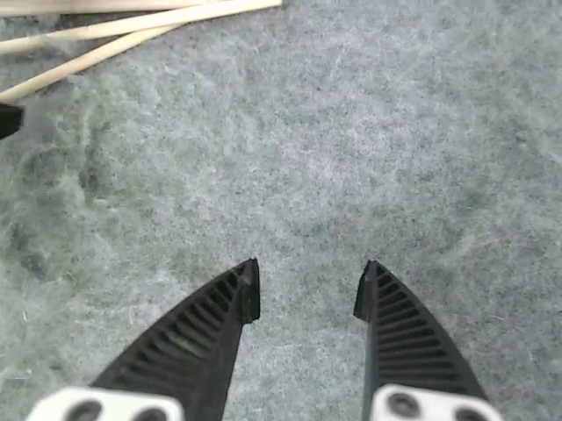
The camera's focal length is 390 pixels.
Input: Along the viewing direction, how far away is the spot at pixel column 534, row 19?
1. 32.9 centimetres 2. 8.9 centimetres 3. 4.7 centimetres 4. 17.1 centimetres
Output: 4
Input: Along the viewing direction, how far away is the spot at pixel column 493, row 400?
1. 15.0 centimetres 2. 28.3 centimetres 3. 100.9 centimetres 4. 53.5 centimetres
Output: 1
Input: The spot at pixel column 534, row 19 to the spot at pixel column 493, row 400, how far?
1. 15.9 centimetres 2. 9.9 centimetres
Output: 1
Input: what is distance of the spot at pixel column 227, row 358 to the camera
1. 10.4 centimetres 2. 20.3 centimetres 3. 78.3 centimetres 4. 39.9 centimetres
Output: 1
